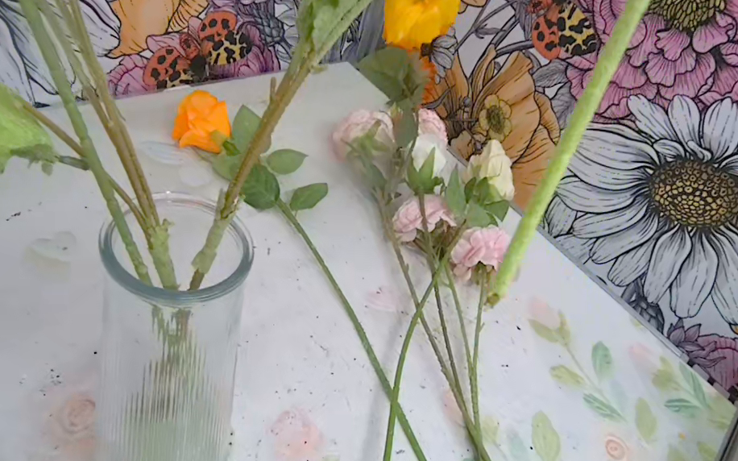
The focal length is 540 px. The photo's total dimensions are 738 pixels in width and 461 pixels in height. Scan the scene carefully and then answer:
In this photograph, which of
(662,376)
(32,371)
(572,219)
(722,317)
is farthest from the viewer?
(572,219)

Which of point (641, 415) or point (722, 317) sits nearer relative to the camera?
point (641, 415)

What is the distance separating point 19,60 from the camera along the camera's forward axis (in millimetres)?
579

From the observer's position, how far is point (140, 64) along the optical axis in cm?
67.6

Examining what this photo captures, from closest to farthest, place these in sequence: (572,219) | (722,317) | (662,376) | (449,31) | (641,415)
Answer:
(641,415)
(662,376)
(722,317)
(572,219)
(449,31)

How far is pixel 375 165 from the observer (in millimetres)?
673

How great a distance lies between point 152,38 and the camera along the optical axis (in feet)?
2.19

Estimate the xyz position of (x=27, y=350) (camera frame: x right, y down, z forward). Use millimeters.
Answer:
(-252, 85, 405)

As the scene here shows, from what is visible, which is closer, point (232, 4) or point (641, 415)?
point (641, 415)

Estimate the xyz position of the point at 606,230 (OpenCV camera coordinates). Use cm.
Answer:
(33.1, 0.3, 74.9)

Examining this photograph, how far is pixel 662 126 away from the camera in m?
0.67

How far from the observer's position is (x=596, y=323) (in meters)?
0.63

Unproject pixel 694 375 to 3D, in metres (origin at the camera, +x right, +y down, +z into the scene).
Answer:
(0.388, 0.163, 0.619)

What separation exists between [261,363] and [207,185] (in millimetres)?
215

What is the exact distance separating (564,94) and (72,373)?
651mm

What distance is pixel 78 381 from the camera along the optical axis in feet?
1.31

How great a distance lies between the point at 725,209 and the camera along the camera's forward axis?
2.101 ft

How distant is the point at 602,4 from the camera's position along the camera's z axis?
687mm

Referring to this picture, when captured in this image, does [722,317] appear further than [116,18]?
Yes

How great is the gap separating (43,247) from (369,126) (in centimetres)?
36.8

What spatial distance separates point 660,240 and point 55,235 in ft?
2.26

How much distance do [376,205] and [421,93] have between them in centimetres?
25.0

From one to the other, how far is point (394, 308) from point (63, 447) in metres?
0.30
